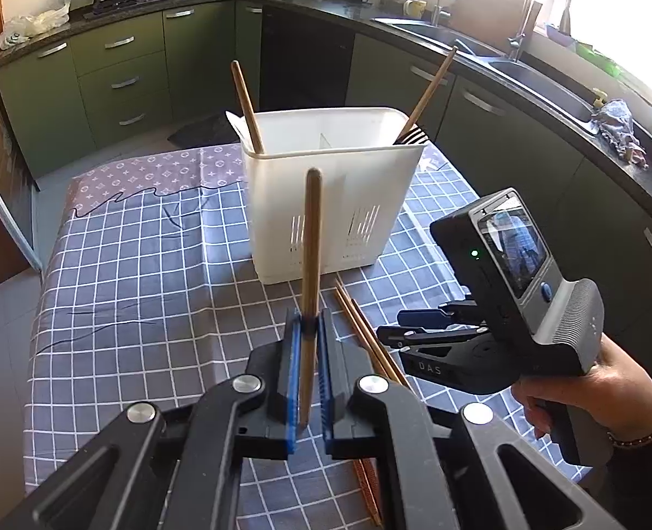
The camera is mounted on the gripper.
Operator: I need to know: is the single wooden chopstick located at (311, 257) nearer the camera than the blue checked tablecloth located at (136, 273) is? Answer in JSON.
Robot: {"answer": true}
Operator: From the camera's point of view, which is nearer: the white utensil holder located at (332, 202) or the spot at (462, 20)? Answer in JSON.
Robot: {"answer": "white utensil holder located at (332, 202)"}
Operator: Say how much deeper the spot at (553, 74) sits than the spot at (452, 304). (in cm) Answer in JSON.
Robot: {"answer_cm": 61.9}
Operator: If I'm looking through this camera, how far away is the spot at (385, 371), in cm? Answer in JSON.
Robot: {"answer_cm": 29.0}
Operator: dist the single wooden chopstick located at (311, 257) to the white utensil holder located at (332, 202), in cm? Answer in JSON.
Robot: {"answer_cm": 15.7}
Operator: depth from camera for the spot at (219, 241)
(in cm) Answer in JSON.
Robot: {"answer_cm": 35.9}
